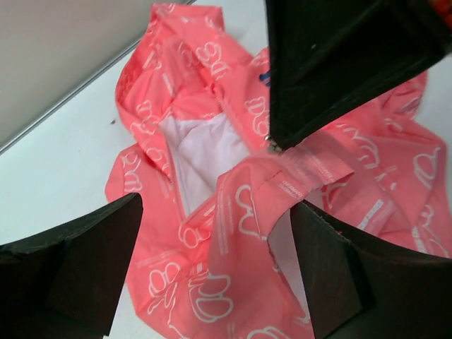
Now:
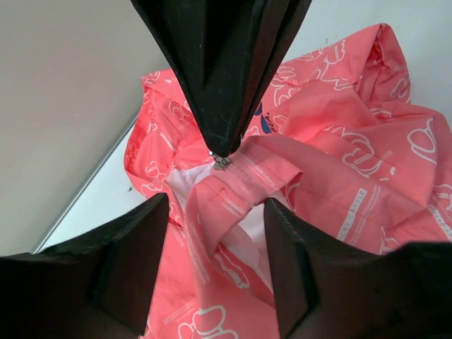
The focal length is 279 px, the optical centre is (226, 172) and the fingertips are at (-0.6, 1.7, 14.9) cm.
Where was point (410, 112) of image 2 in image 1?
[420, 134]
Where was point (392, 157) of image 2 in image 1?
[395, 173]
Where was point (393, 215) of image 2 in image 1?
[389, 226]
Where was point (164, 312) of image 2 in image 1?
[138, 256]
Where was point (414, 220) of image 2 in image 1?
[396, 231]
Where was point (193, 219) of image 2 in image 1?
[231, 193]
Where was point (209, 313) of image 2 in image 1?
[216, 280]
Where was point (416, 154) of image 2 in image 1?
[417, 176]
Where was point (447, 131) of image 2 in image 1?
[445, 162]
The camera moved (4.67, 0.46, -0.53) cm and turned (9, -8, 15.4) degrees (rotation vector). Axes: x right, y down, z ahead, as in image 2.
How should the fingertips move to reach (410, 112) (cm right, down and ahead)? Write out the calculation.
In image 1: (420, 134)
Lens distortion: small
With the camera's turn undone = (420, 134) rotated by (-9, 8, -15.4) degrees = (464, 116)
Disparity in x = 464 - 410 = 54 px
Pixels from centre = 464 - 226 = 238 px
Depth = (focal length * move right - pixels from centre * move ahead) / disparity = (279 * 4.67 - 238 * (-0.53)) / 54 = (1302.93 - (-126.14)) / 54 = 1429.07 / 54 = 26.5 cm
Right of the camera: about 17.8 cm
Down from the camera: about -5.7 cm
Offset = (right, down, depth) - fingertips = (17.8, -5.7, 26.5) - (-0.6, 1.7, 14.9) = (18.4, -7.4, 11.6) cm
If I closed now, would that point be between the fingertips? no
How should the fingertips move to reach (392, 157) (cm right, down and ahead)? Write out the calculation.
In image 1: (395, 173)
Lens distortion: small
With the camera's turn undone = (395, 173) rotated by (-9, 8, -15.4) degrees = (453, 164)
Disparity in x = 453 - 392 = 61 px
Pixels from centre = 453 - 226 = 227 px
Depth = (focal length * move right - pixels from centre * move ahead) / disparity = (279 * 4.67 - 227 * (-0.53)) / 61 = (1302.93 - (-120.31)) / 61 = 1423.24 / 61 = 23.3 cm
Right of the camera: about 14.1 cm
Down from the camera: about -1.2 cm
Offset = (right, down, depth) - fingertips = (14.1, -1.2, 23.3) - (-0.6, 1.7, 14.9) = (14.7, -2.9, 8.4) cm
If I closed now, would that point be between the fingertips? no
